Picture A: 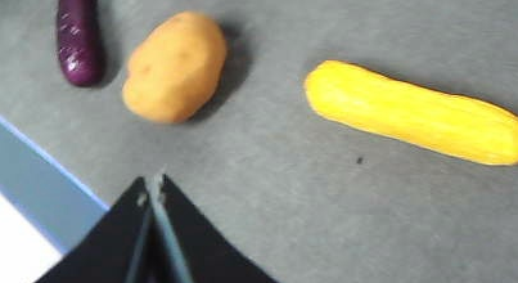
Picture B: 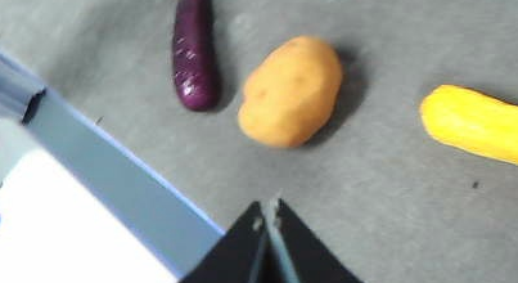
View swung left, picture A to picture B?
yes
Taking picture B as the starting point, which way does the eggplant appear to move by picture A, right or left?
left
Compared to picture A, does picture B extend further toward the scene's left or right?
left
